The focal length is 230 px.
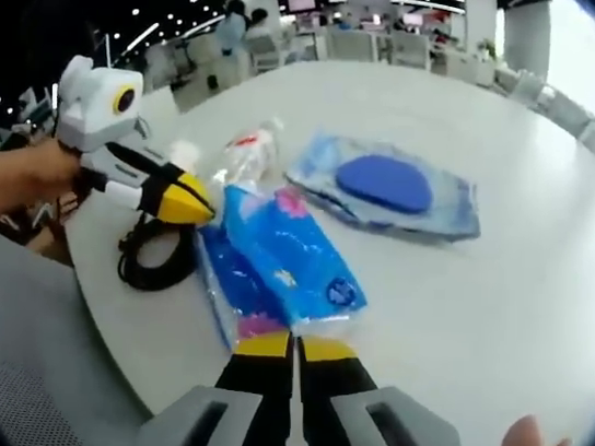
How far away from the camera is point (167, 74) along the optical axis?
3743 millimetres

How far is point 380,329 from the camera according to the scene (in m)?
0.152

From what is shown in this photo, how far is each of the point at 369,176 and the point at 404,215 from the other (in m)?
0.062

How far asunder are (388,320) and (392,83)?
0.676 m

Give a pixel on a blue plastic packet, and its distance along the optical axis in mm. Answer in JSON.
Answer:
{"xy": [289, 260], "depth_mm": 166}

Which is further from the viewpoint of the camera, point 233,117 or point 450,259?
point 233,117

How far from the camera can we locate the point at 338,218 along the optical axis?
0.234m

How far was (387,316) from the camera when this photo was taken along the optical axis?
15.8cm

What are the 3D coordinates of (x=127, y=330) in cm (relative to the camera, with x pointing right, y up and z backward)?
(-17.2, -10.8, -17.0)

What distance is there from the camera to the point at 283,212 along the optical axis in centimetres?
18.9

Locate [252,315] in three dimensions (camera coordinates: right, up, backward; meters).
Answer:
(-0.030, -0.061, -0.144)

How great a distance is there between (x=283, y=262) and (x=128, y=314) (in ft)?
0.595

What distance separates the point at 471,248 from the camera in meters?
0.182

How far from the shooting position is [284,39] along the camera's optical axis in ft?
7.593

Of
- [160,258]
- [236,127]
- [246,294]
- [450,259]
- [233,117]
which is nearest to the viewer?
[246,294]

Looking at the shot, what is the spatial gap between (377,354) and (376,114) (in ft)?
1.361

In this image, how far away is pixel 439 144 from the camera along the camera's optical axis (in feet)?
1.012

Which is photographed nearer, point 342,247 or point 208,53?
point 342,247

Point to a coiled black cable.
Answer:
[158, 260]
